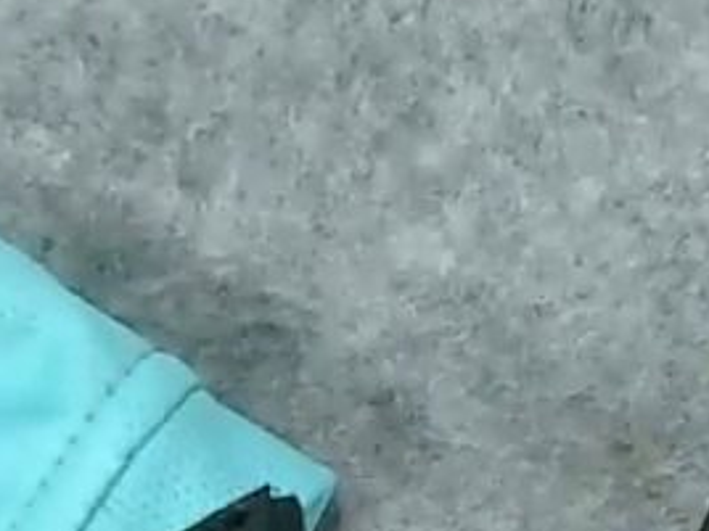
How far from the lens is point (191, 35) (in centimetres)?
14.7

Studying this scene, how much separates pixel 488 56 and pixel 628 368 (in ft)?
0.149

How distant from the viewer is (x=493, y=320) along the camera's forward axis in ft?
0.515

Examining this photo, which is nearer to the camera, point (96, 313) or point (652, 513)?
point (96, 313)

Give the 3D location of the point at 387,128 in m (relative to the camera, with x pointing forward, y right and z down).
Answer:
(0.151, 0.004, -0.017)

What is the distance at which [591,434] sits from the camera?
161 mm

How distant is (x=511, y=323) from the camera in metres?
0.157

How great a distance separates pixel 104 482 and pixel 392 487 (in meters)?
0.043

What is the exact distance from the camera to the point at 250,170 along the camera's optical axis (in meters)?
0.150

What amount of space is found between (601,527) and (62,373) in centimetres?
7.7

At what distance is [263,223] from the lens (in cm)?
15.2

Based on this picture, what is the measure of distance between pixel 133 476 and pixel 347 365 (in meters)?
0.035

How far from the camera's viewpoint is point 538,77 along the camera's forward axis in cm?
15.1

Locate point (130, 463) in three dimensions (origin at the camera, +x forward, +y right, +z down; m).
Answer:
(0.134, -0.025, 0.022)

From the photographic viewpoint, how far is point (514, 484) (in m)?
0.162

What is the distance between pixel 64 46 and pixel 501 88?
5.3 centimetres

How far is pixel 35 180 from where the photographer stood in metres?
0.149

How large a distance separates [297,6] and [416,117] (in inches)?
0.77

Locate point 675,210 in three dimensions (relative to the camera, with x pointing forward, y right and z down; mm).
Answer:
(156, 42, -7)
